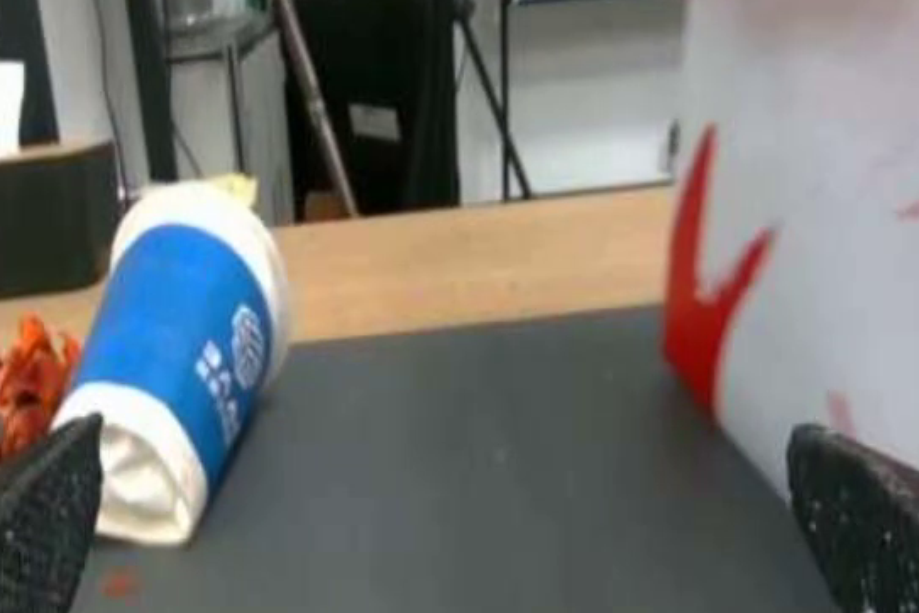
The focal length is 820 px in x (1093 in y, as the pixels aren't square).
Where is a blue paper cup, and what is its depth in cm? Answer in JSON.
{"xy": [185, 349], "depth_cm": 33.6}
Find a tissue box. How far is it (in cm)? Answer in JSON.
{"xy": [11, 227], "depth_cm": 61.0}
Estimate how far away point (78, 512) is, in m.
0.11
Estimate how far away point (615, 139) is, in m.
2.56
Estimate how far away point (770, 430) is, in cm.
28.8
